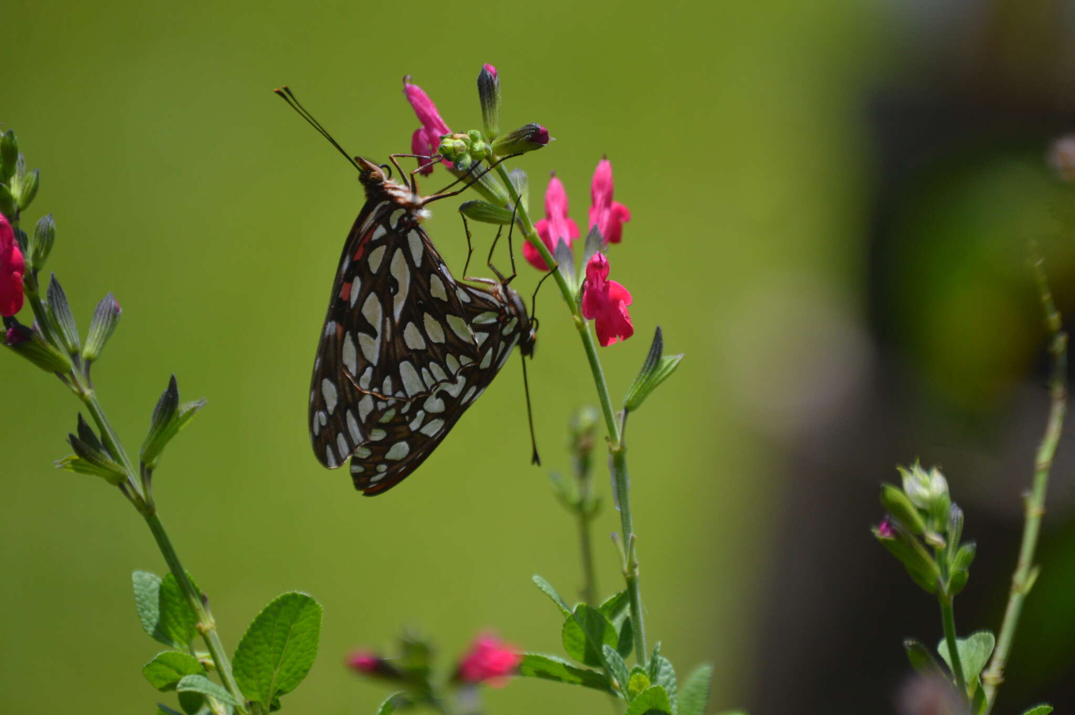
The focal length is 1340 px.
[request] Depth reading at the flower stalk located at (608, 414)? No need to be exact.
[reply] 14 centimeters
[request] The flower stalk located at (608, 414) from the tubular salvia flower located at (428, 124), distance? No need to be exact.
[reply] 5 centimeters
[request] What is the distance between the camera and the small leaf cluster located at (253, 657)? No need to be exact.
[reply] 14 centimeters
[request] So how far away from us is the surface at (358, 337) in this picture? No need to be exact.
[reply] 20 centimeters
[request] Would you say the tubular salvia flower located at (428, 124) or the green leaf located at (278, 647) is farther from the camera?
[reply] The tubular salvia flower
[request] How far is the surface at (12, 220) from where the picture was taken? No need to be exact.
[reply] 14 centimeters
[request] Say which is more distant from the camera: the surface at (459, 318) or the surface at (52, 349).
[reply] The surface at (459, 318)
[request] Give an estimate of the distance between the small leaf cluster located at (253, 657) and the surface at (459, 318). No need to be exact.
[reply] 7 centimeters
